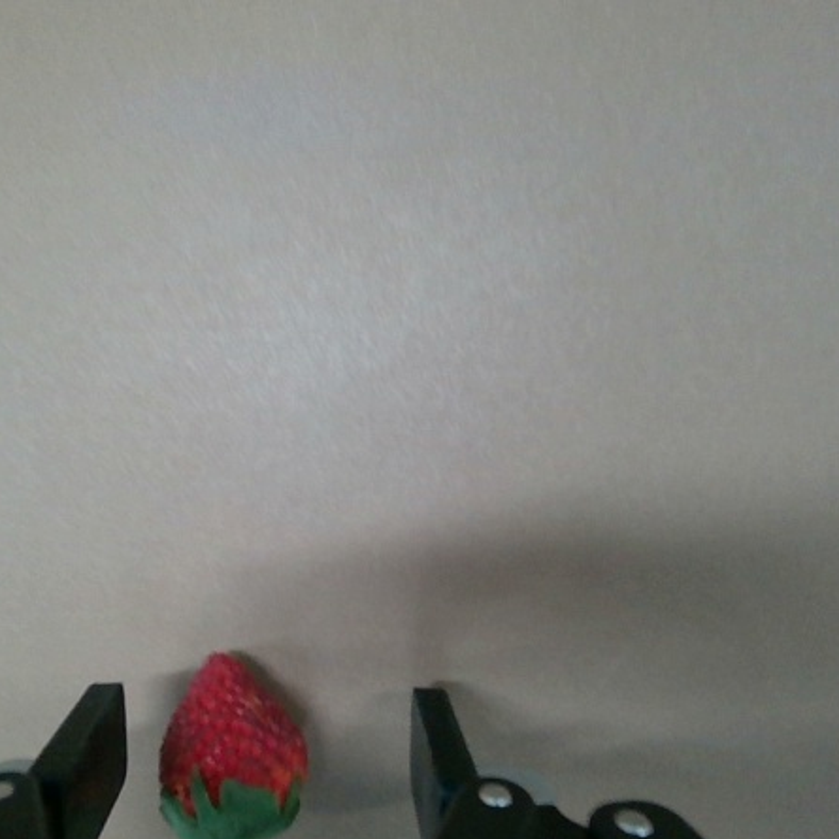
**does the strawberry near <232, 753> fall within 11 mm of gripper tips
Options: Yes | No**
No

